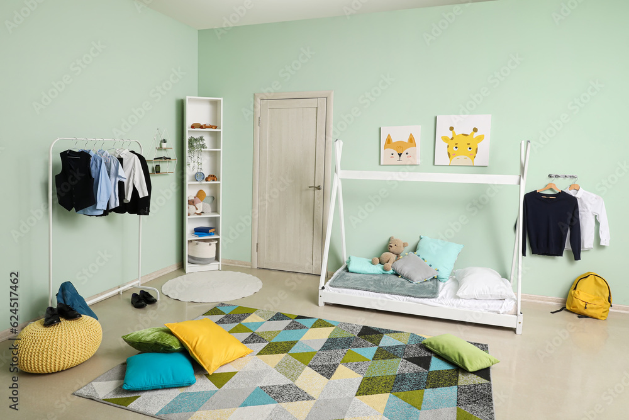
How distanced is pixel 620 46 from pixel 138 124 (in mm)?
4421

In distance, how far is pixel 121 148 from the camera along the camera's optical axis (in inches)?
148

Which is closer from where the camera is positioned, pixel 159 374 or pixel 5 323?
pixel 159 374

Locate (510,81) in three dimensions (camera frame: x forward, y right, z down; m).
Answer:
(3.96, 1.82, -1.19)

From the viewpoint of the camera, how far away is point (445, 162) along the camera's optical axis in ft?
13.7

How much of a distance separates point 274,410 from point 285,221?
276 centimetres

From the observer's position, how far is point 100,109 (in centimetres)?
372

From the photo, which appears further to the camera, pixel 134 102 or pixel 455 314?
pixel 134 102

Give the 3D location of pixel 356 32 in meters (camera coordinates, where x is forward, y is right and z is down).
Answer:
(4.38, 0.43, -1.82)

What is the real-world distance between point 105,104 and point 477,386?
12.0ft

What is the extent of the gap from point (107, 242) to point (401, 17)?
3535 mm

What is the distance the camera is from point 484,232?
4.15m

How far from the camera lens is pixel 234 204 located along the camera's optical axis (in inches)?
199

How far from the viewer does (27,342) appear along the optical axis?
2518 millimetres

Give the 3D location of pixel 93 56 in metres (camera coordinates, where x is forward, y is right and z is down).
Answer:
(3.60, -1.87, -1.30)

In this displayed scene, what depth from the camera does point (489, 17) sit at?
3953 millimetres

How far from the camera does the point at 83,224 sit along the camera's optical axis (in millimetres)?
3631

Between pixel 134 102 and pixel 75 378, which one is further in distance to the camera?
pixel 134 102

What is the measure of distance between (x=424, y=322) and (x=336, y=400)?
141 centimetres

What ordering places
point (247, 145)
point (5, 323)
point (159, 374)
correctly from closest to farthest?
point (159, 374) < point (5, 323) < point (247, 145)

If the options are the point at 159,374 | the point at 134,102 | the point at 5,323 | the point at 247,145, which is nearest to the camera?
the point at 159,374

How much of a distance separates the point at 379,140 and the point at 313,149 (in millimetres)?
734

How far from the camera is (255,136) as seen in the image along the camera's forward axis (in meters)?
4.88
